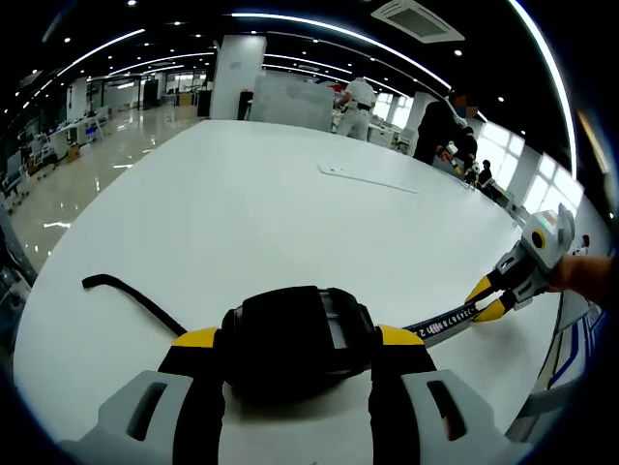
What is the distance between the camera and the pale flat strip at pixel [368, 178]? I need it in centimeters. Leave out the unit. 49.8
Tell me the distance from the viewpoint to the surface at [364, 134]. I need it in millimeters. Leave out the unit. 2322
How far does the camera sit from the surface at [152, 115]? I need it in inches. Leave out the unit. 135.9
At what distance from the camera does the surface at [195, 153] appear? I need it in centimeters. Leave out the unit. 41.9
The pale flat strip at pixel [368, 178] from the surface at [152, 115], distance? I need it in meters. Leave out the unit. 5.830
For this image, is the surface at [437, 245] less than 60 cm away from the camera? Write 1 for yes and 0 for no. 1
